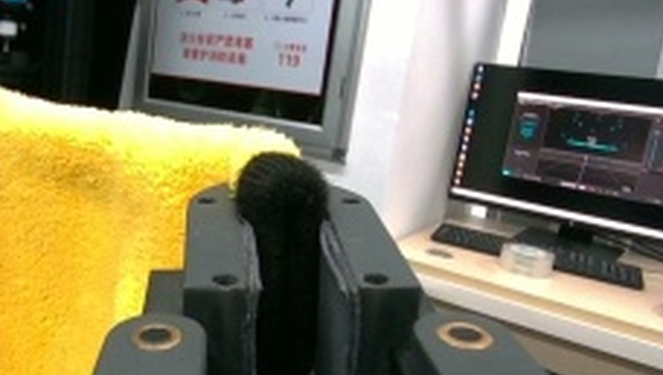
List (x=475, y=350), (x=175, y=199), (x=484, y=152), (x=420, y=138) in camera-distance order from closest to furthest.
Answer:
(x=475, y=350) → (x=175, y=199) → (x=420, y=138) → (x=484, y=152)

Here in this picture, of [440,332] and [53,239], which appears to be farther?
[53,239]

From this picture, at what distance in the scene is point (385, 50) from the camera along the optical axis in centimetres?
135.3

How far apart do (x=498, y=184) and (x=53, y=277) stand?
159.5cm

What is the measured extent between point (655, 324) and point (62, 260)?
4.043 feet

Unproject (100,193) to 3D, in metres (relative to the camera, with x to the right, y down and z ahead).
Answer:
(-0.061, 0.002, 0.160)

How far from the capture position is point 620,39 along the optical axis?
5.728 ft

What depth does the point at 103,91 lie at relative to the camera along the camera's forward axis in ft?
4.756

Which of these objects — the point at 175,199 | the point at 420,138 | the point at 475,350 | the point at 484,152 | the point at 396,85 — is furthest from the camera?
the point at 484,152

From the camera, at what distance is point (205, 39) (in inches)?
60.35

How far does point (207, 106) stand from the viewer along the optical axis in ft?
5.086

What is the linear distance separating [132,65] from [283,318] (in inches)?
64.87

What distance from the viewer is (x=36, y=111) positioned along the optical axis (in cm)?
16.6

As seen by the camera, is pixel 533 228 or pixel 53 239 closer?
pixel 53 239

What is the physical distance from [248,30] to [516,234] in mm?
868

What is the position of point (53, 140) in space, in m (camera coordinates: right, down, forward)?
(-0.075, -0.013, 0.162)

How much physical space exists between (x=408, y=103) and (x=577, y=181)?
49.0 cm

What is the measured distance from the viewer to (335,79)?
4.553ft

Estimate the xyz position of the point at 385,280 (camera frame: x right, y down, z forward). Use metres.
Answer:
(0.006, 0.012, 0.081)

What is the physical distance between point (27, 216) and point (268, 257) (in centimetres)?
10.7

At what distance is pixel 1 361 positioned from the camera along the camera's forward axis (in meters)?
0.176

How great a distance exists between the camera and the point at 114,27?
1.413 meters
